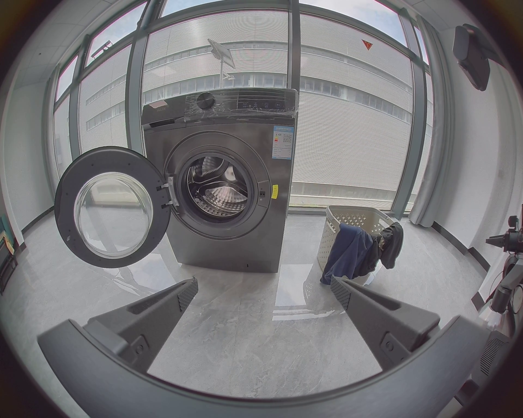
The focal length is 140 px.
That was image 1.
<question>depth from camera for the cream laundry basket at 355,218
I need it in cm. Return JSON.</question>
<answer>{"answer_cm": 77.3}</answer>
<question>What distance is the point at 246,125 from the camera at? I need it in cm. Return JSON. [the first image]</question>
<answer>{"answer_cm": 41.5}</answer>
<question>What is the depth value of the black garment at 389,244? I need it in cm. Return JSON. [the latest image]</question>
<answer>{"answer_cm": 51.9}</answer>
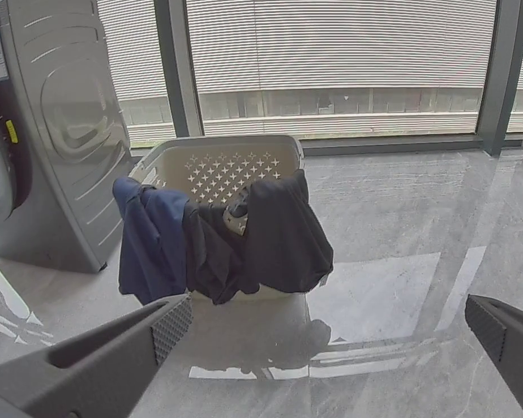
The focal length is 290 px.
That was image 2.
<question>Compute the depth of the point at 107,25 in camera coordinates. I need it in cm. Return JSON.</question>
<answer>{"answer_cm": 111.0}</answer>
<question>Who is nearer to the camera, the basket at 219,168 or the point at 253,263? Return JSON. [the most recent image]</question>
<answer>{"answer": "point at 253,263"}</answer>
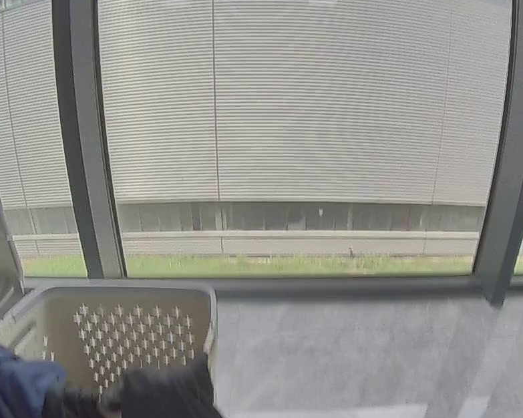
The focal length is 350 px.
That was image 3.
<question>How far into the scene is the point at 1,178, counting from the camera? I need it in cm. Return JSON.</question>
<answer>{"answer_cm": 117.4}</answer>
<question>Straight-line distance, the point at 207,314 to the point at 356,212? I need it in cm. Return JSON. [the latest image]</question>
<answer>{"answer_cm": 78.3}</answer>
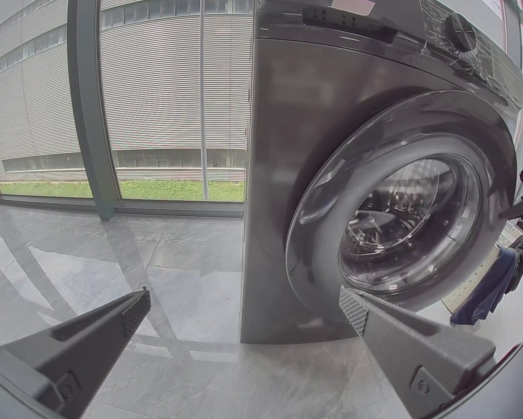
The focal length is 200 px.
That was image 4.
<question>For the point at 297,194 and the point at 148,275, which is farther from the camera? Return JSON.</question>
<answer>{"answer": "point at 148,275"}</answer>
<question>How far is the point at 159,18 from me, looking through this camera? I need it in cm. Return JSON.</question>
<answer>{"answer_cm": 60.7}</answer>
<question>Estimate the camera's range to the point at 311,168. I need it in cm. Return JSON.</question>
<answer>{"answer_cm": 26.4}</answer>
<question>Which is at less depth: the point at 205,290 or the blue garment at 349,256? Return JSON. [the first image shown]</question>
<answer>{"answer": "blue garment at 349,256"}</answer>
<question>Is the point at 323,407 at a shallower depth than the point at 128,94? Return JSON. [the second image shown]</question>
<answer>{"answer": true}</answer>
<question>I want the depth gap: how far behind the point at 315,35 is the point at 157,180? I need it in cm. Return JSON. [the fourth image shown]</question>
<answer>{"answer_cm": 88.0}</answer>
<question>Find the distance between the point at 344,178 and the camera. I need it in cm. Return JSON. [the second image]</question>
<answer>{"answer_cm": 116.5}</answer>
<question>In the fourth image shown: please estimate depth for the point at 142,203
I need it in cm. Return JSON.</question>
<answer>{"answer_cm": 107.8}</answer>
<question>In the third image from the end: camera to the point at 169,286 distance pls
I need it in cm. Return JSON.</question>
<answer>{"answer_cm": 63.5}</answer>
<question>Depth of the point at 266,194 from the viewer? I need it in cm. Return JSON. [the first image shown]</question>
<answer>{"answer_cm": 52.7}</answer>
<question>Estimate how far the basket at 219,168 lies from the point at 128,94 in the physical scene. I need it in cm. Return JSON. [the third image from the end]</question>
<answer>{"answer_cm": 84.5}</answer>
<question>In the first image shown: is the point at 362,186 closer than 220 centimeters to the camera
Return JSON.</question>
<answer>{"answer": true}</answer>
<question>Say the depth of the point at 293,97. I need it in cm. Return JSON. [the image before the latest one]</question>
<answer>{"answer_cm": 111.8}</answer>
